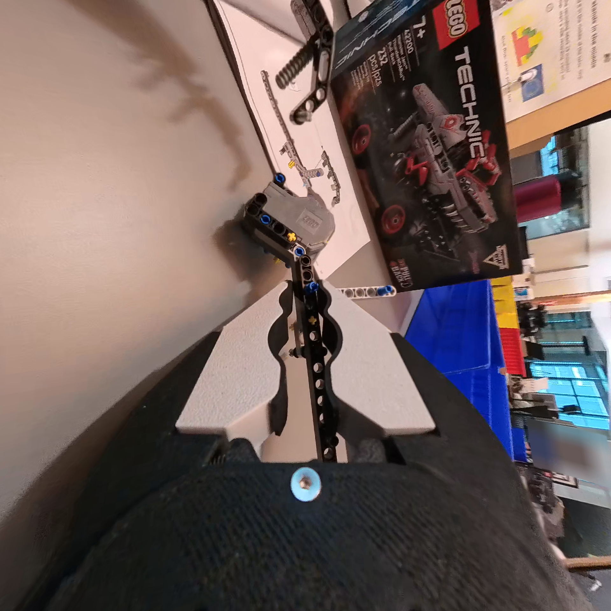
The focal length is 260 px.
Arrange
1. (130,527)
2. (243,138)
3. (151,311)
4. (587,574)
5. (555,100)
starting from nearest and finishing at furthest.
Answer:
(130,527)
(151,311)
(243,138)
(555,100)
(587,574)

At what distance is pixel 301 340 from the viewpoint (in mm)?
143

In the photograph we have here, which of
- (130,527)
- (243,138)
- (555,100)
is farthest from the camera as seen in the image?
(555,100)

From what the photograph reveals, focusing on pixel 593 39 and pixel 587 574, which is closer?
pixel 593 39

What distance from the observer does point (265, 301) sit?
11.2 cm

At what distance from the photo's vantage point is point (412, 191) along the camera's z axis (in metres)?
0.289

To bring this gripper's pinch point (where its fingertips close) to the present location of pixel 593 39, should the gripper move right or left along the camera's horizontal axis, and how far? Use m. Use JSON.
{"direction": "right", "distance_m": 0.324}

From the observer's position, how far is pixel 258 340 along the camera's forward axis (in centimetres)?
9.0

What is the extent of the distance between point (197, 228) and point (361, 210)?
0.736 feet

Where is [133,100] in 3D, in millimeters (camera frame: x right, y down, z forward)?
(-80, -95, 119)

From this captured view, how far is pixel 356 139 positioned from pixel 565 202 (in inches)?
13.27

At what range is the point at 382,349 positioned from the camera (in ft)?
0.284

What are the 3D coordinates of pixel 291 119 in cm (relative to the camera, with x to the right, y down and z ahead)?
(-0.8, -10.2, 14.1)

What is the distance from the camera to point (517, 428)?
2.553 m

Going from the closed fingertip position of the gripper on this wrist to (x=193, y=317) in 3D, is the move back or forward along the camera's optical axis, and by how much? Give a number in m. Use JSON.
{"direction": "back", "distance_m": 0.023}

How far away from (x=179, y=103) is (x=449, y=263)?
30.0 centimetres

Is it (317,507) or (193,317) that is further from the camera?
(193,317)

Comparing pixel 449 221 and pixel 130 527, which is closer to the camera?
pixel 130 527

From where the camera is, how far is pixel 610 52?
0.291m

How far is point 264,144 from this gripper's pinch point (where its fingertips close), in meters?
0.110

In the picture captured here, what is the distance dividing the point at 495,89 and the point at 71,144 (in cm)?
30.7

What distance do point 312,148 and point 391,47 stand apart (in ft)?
0.405

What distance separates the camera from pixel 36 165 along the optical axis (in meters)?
0.091

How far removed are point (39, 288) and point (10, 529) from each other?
0.074 metres

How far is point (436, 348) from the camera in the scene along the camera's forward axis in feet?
1.019

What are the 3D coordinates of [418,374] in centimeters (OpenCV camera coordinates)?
(3.4, 2.1, 7.8)

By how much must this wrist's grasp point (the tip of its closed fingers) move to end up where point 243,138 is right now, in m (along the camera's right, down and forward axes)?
(-0.041, -0.096, 0.017)
